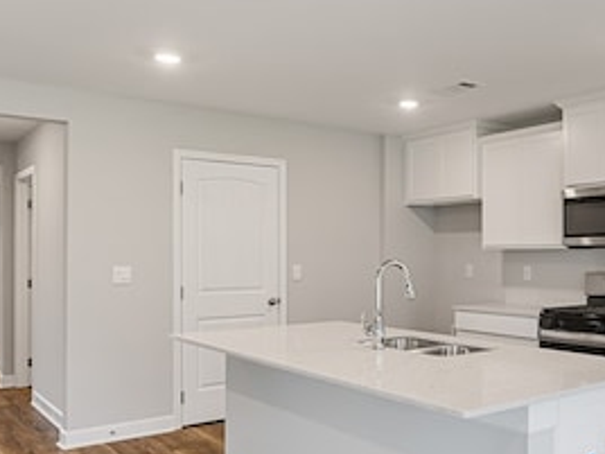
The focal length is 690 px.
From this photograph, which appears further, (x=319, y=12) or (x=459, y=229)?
(x=459, y=229)

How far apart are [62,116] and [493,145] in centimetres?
307

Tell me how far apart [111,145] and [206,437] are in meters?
2.14

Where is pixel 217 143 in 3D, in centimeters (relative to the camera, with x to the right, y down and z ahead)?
(-61, -63, 553)

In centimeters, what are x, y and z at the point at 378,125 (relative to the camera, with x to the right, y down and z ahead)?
(66, -86, 589)

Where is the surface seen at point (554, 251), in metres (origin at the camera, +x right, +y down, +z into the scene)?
(2.01, 0.20, 5.27)

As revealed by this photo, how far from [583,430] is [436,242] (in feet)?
14.4

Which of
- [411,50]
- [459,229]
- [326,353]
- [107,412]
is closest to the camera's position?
[326,353]

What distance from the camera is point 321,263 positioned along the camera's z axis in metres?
5.97

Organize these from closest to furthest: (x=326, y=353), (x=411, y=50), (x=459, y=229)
(x=326, y=353) < (x=411, y=50) < (x=459, y=229)

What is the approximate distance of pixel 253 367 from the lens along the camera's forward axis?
364 centimetres

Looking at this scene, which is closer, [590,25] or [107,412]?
[590,25]

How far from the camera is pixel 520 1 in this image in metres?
2.94

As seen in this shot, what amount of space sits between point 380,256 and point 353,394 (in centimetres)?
346

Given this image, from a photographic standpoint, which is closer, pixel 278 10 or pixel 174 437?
pixel 278 10

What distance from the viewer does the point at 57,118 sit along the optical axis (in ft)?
16.4

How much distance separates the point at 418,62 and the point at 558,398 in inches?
96.0

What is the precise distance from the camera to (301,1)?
311cm

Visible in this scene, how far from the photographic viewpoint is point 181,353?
5325 mm

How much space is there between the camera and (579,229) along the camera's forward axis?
177 inches

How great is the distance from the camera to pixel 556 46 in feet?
11.5

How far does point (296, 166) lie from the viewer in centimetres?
587

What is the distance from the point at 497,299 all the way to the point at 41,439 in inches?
142
